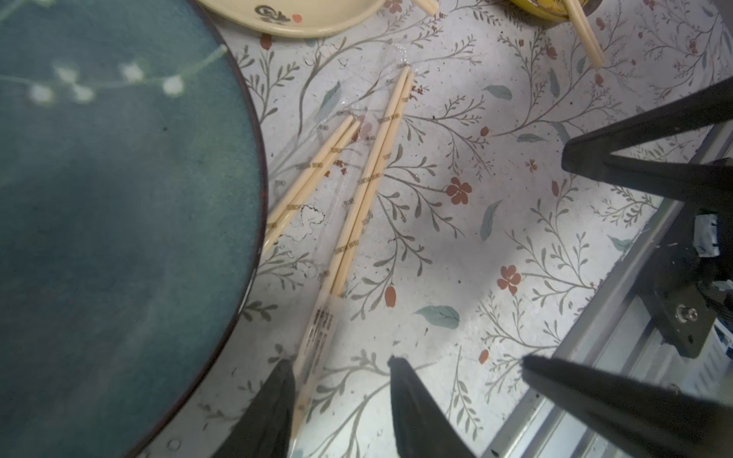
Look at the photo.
| the dark teal plate at (133, 196) offset left or right of the gripper (centimetres; count left as positive) | 8 |
| the beige plate at (288, 18) offset left or right of the gripper (centimetres; positive means left) | 3 |
| Wrist image vertical direction from the tool axis for the dark teal plate at (133, 196) | up |
